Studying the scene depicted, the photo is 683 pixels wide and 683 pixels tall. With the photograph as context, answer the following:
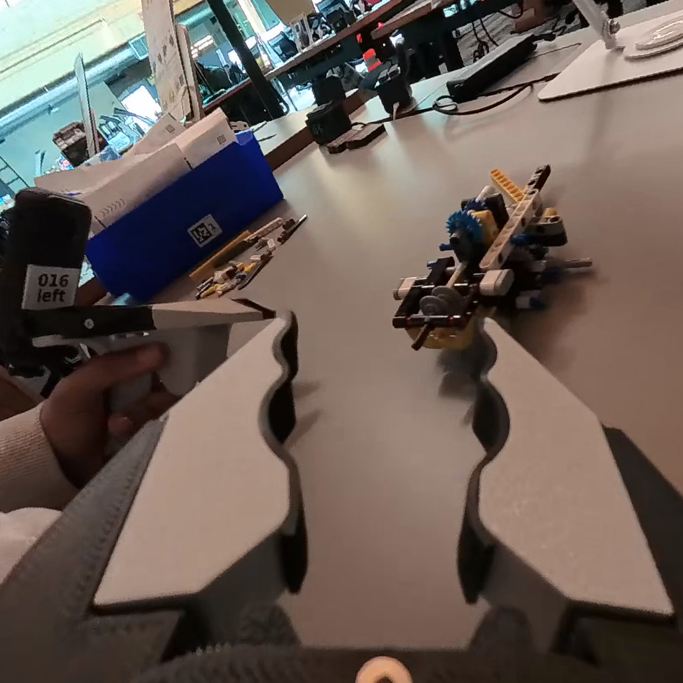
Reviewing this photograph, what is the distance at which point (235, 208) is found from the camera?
72.1 centimetres

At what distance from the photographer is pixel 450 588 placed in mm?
168

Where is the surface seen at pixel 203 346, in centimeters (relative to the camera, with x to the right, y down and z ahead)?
(-9.1, 0.5, 33.6)

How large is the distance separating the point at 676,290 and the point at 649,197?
9.8 centimetres

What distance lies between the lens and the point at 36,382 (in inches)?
75.60

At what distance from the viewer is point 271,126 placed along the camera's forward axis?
1352mm

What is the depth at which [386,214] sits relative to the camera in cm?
48.8

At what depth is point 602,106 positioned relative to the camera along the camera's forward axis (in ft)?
1.38

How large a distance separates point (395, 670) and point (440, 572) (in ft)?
0.46

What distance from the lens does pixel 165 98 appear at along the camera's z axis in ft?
4.84

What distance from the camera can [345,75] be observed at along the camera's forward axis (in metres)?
3.58

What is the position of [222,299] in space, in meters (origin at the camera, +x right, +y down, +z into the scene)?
(-0.073, -0.026, 0.317)

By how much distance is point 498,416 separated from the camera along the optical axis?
0.10 meters

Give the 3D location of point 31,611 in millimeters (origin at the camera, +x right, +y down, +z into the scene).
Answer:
(-39, 35, 63)
